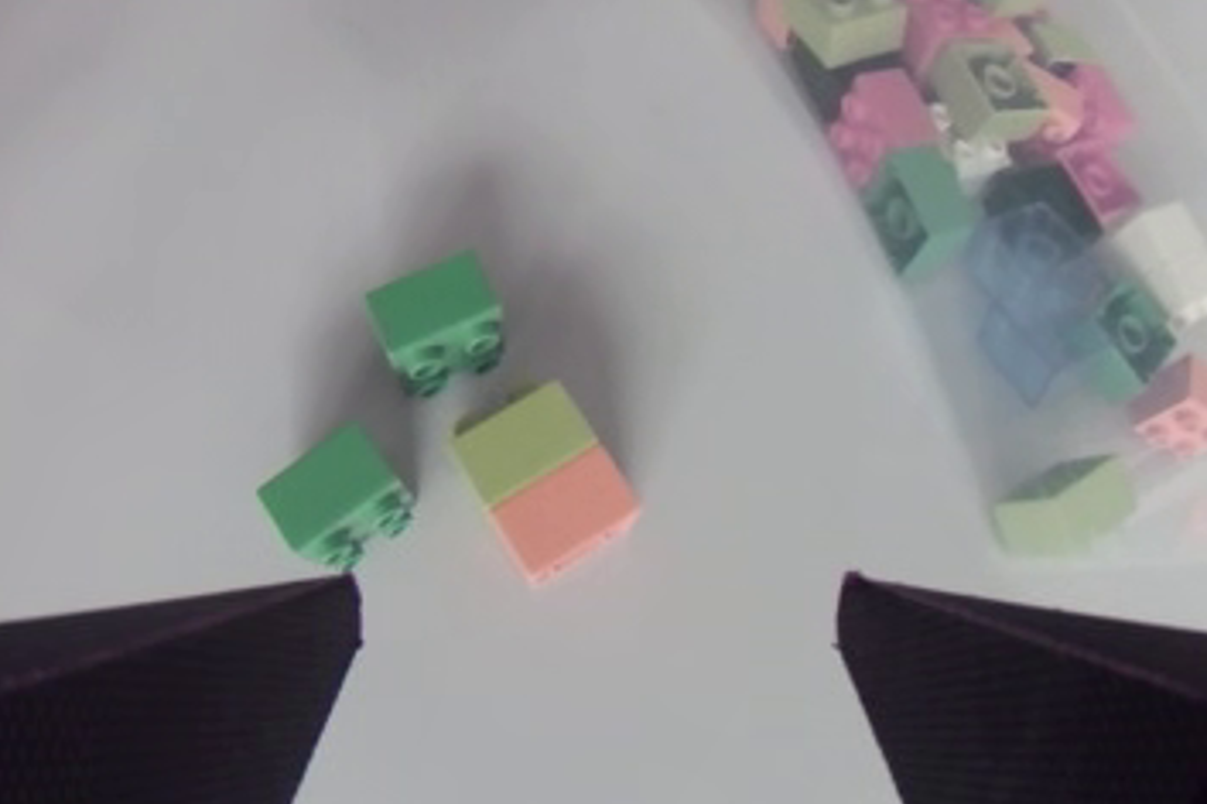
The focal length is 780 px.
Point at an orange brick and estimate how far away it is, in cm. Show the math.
Location: (576, 508)
Endpoints: (509, 550), (623, 481)
Size in the image = √((623 - 509)² + (550 - 481)²) = 133 px
True size ≈ 3.1 cm
Depth = focal length · true size / size in the image = 780 · 3.1 / 133 = 18.2 cm
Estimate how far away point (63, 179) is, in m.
0.229
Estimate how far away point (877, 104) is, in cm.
21.7
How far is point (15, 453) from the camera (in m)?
0.197
